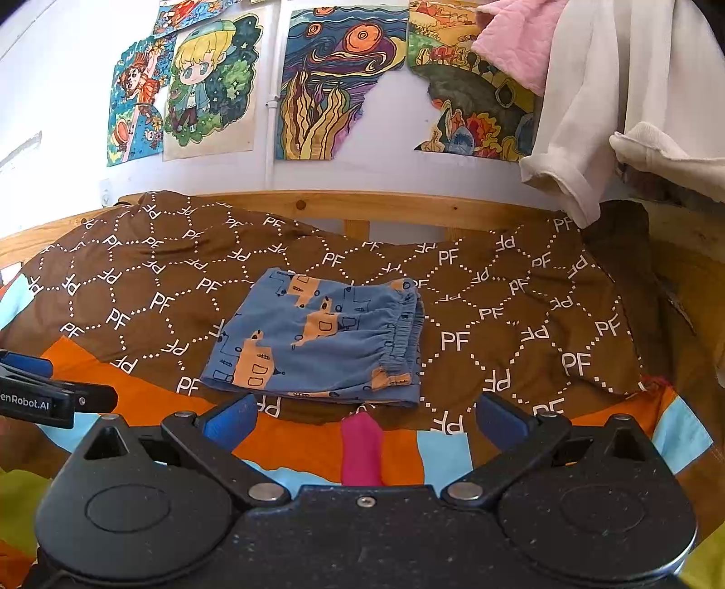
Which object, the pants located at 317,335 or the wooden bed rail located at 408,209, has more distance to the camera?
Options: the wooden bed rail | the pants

the wooden bed rail

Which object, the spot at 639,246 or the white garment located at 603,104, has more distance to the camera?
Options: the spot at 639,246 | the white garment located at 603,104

the spot at 639,246

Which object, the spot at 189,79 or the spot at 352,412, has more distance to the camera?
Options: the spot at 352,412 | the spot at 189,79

the spot at 189,79

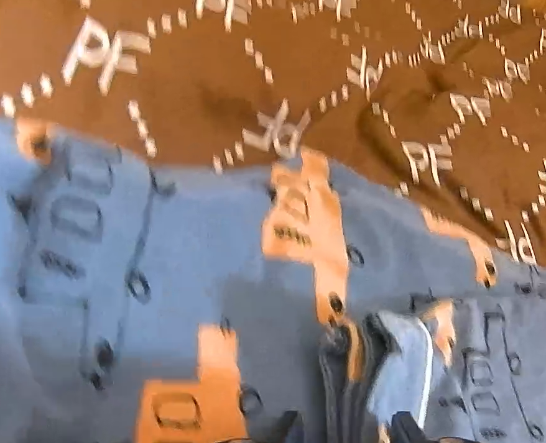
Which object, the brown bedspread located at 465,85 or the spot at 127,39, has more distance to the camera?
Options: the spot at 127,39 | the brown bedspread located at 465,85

the brown bedspread located at 465,85

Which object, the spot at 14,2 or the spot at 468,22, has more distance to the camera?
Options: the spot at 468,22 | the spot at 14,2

the spot at 468,22

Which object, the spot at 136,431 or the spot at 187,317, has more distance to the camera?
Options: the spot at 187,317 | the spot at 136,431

the spot at 187,317

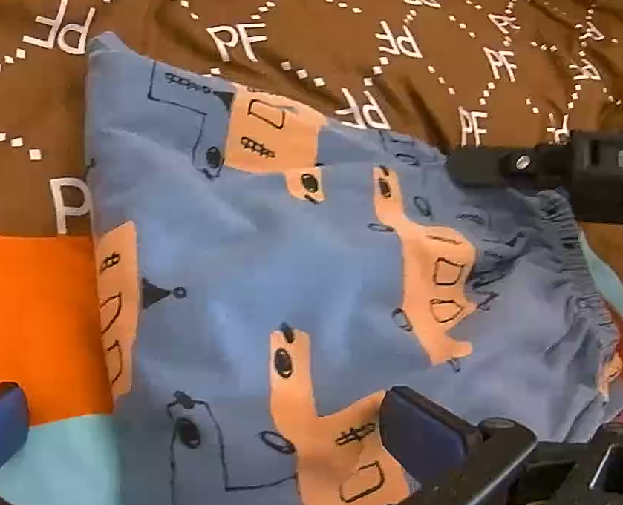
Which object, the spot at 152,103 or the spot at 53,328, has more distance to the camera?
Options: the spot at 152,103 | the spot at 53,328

the spot at 152,103

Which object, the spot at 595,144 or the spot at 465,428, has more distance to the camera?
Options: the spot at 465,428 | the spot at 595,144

the spot at 595,144

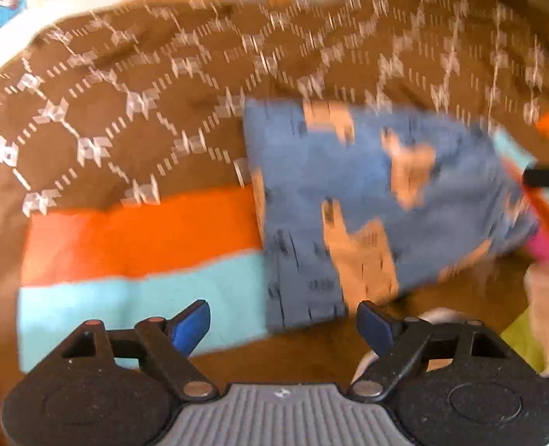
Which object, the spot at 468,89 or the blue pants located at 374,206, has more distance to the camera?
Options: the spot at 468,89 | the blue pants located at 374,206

the spot at 468,89

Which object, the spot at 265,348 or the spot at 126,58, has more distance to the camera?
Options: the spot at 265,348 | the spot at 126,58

the spot at 126,58

